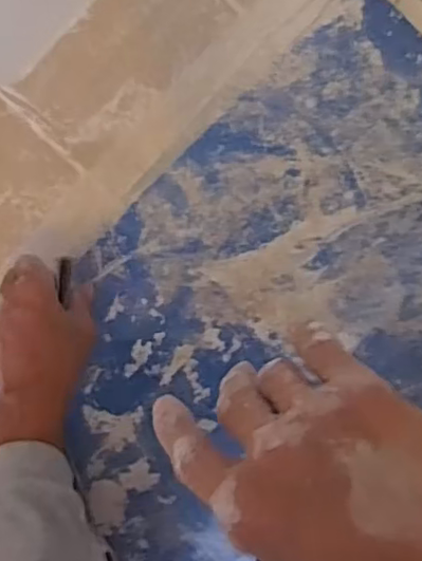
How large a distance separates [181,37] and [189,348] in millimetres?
284

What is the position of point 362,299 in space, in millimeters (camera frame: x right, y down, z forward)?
(137, 15, 603)

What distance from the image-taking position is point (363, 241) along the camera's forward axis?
0.589 m

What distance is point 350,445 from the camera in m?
0.237

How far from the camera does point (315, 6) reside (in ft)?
1.813

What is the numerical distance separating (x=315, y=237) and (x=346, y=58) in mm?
160

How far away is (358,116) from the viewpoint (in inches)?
22.61

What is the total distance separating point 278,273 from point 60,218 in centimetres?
20.7

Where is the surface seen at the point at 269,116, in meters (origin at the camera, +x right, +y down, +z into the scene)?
(0.052, -0.149, 0.574)

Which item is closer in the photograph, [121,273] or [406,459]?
[406,459]

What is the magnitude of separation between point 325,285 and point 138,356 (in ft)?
0.612

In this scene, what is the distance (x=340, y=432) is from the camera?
24.2 cm

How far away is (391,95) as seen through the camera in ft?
1.876

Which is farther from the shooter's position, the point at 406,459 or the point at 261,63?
the point at 261,63

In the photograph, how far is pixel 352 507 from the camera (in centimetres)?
22.4

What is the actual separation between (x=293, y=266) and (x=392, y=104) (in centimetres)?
17.0

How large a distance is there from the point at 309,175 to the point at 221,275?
120 millimetres

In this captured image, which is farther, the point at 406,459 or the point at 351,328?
the point at 351,328

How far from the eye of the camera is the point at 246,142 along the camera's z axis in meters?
0.580

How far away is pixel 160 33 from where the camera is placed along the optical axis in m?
0.561

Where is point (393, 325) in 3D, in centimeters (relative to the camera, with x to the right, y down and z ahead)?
(16.7, 3.9, 60.9)
